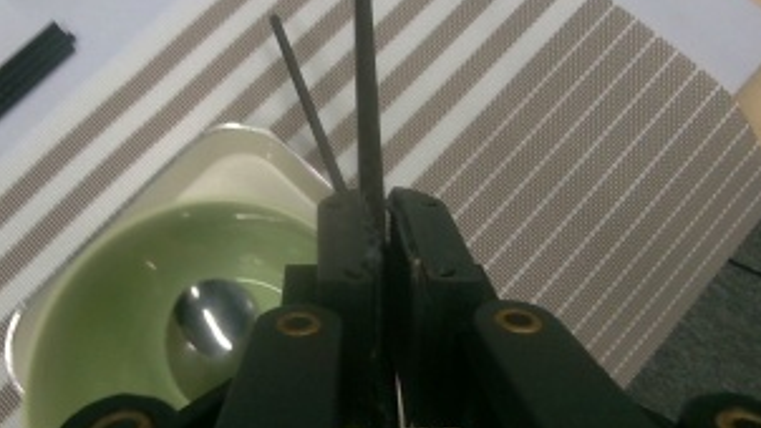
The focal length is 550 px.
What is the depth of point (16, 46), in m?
0.27
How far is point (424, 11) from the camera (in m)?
0.28
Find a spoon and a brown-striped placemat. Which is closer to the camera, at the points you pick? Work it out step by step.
Spoon: at (215, 313), depth ≈ 22.2 cm
Brown-striped placemat: at (573, 137), depth ≈ 26.1 cm
Comparison: 22.2 < 26.1
Answer: spoon
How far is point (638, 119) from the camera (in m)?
0.26
